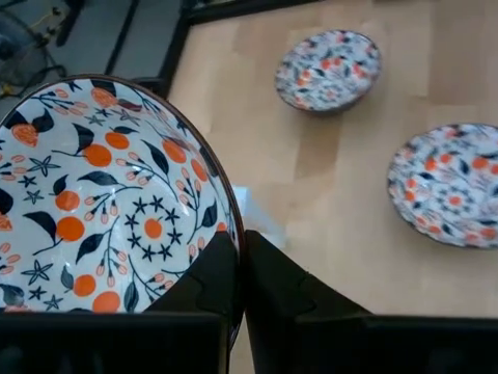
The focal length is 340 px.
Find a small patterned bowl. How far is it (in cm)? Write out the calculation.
Position in the image: (328, 72)
Edges: (277, 71), (380, 71)
Span in pixels = 380 - 277 = 103 px
Physical span: about 12.3 cm
Depth = focal length * physical span / span in pixels = 340 * 12.3 / 103 = 40.6 cm
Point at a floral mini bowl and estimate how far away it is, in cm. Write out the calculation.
Position in the image: (462, 177)
Edges: (461, 124), (461, 245)
Span in pixels = 245 - 124 = 121 px
Physical span: about 11.6 cm
Depth = focal length * physical span / span in pixels = 340 * 11.6 / 121 = 32.6 cm
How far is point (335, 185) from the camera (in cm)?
40.3
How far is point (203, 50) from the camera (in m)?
0.60
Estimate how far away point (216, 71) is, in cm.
56.5
